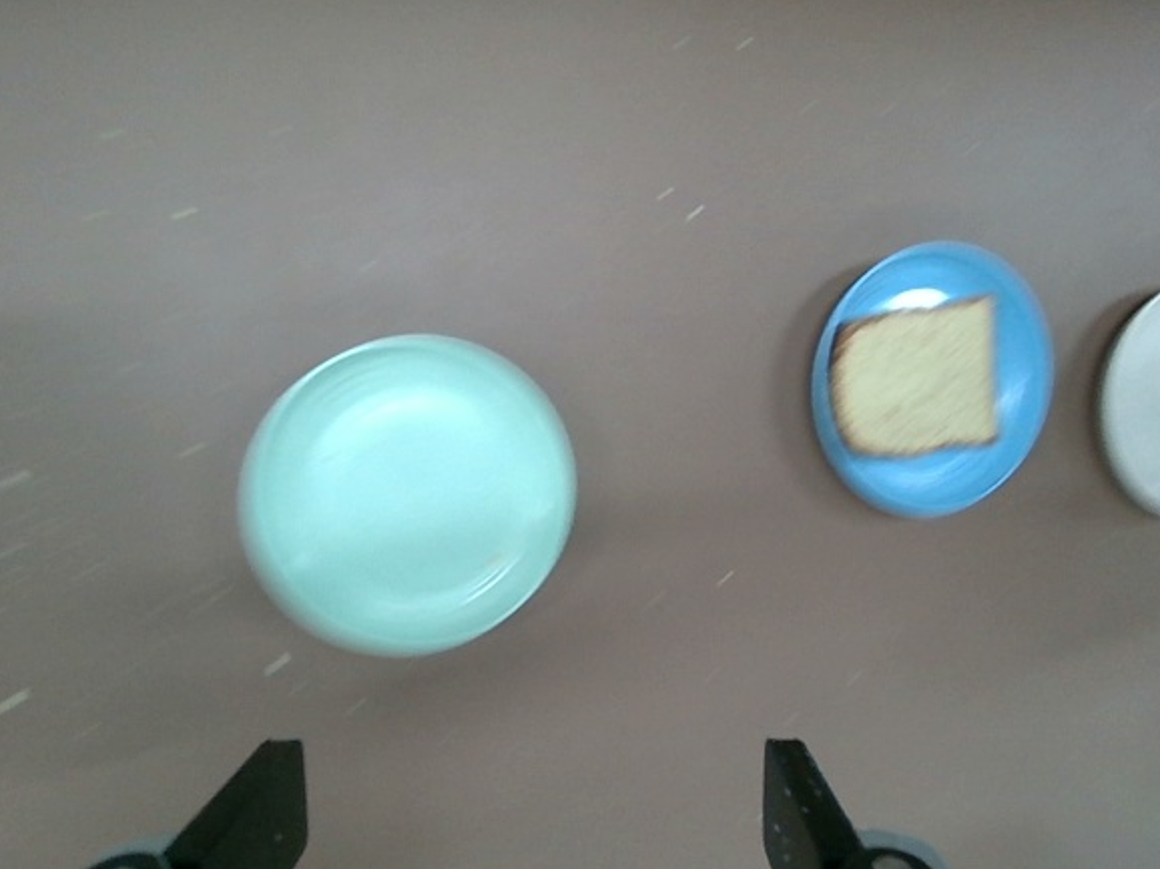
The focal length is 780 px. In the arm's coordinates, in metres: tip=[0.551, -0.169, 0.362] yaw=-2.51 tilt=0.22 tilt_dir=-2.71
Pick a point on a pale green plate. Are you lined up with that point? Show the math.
Pale green plate: pixel (408, 478)
Where the gripper would land: (451, 487)
Error right in the picture ~ -0.027 m
Error up in the picture ~ 0.007 m
Picture right, in the arm's axes = (cos(yaw), sin(yaw)) = (cos(-2.51), sin(-2.51)) = (-0.807, -0.590)
Picture up, in the arm's axes = (-sin(yaw), cos(yaw)) = (0.590, -0.807)
Move = error right * picture right + error up * picture up = -0.027 * (-0.807, -0.590) + 0.007 * (0.590, -0.807) = (0.026, 0.010) m
Goal = tip + move = (0.551, -0.169) + (0.026, 0.010) = (0.577, -0.159) m
Distance to move = sqrt(0.026**2 + 0.010**2) = 0.028 m
Lined up (within 0.02 m)? 0.028 >= 0.02, so no
